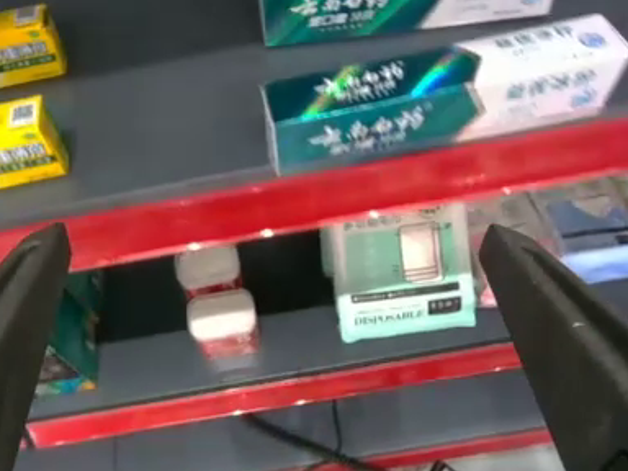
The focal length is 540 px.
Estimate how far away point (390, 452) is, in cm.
96.1
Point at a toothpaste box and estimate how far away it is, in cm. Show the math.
Pixel: (520, 80)
Opposite edges: (441, 49), (460, 140)
Span in pixels = sqrt((460 - 441)**2 + (140 - 49)**2) = 93 px
Physical span ~ 5.6 cm
Depth = focal length * physical span / span in pixels = 540 * 5.6 / 93 = 32.5 cm
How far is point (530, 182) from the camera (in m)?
0.354
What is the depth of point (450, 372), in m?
0.697
